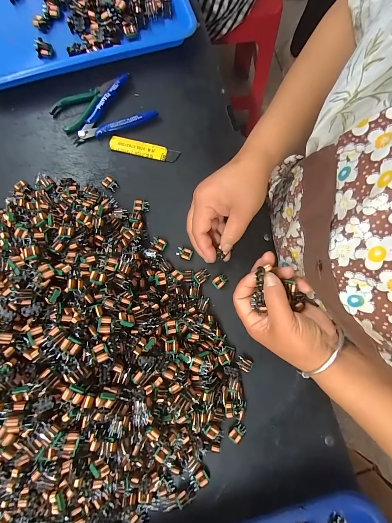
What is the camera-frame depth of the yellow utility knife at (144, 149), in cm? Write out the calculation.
Edge pixels: (109, 142), (178, 157)
Physical size across the line of sight ≈ 9.9 cm
Size in pixels = √((178 − 109)² + (157 − 142)²) = 71 px
Focal length ≈ 250 px
Distance = focal length × physical size ÷ size in pixels = 250 × 9.9 ÷ 71 = 34.9 cm
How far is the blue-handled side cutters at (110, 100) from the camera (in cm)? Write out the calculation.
Edge pixels: (75, 143), (158, 113)
Physical size across the line of sight ≈ 12.6 cm
Size in pixels = √((158 − 75)² + (143 − 113)²) = 88 px
Distance = focal length × physical size ÷ size in pixels = 250 × 12.6 ÷ 88 = 35.8 cm
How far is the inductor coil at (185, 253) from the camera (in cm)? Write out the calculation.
Edge pixels: (175, 252), (191, 257)
Physical size across the line of sight ≈ 2.2 cm
Size in pixels = √((191 − 175)² + (257 − 252)²) = 17 px
Distance = focal length × physical size ÷ size in pixels = 250 × 2.2 ÷ 17 = 32.4 cm
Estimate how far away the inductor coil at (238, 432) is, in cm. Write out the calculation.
Edge pixels: (242, 423), (231, 441)
Physical size across the line of sight ≈ 2.4 cm
Size in pixels = √((242 − 231)² + (441 − 423)²) = 21 px
Distance = focal length × physical size ÷ size in pixels = 250 × 2.4 ÷ 21 = 28.6 cm
